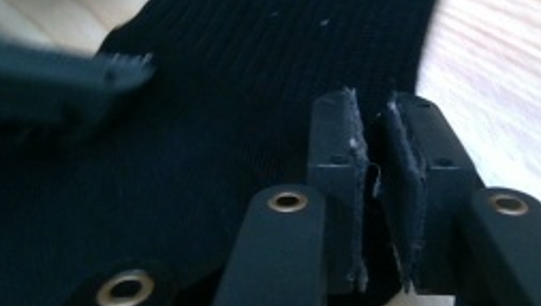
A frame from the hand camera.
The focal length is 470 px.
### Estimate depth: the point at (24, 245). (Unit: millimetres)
97 millimetres.

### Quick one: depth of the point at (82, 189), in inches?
4.0 inches.

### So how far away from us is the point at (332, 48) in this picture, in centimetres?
12.5 centimetres.

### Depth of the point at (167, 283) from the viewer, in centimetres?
6.2 centimetres.

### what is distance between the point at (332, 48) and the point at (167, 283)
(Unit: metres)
0.083 metres.

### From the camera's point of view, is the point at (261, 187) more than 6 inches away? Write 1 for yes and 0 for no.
0

